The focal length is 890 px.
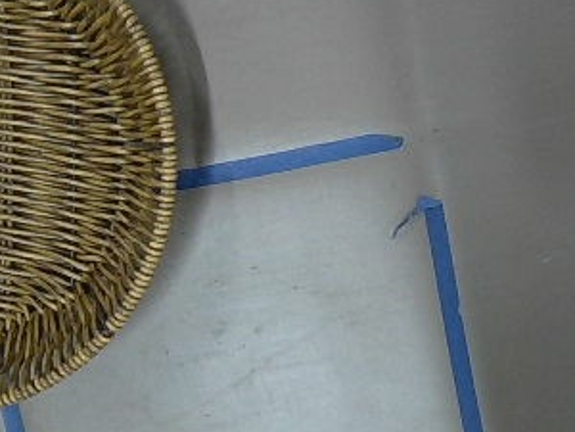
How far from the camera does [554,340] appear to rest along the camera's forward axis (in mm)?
439

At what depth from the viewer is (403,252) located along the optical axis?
44.7cm

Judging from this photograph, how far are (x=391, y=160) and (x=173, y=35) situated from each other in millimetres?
124

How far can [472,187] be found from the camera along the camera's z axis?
439 millimetres

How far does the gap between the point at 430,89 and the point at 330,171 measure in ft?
0.21

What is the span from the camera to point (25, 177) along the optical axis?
18.45 inches

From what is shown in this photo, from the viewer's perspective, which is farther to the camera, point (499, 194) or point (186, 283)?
point (186, 283)

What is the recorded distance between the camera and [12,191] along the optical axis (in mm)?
470

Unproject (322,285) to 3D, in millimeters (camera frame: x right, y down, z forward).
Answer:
(18, 35, 456)

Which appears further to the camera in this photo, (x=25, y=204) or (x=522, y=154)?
(x=25, y=204)

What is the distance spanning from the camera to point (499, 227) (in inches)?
17.25

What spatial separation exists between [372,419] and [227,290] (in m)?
0.10

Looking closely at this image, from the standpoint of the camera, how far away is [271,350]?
0.46 m

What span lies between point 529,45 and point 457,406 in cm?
18.7

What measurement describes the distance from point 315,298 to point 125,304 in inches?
3.64

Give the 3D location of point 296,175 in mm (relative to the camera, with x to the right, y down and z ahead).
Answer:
(5, -20, 453)

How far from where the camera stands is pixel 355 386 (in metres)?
0.46

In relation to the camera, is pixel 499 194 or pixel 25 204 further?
pixel 25 204

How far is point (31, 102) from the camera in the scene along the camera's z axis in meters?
0.46

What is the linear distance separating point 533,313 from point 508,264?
0.03 m

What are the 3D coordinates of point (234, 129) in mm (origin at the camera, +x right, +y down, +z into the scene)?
(-26, -43, 455)
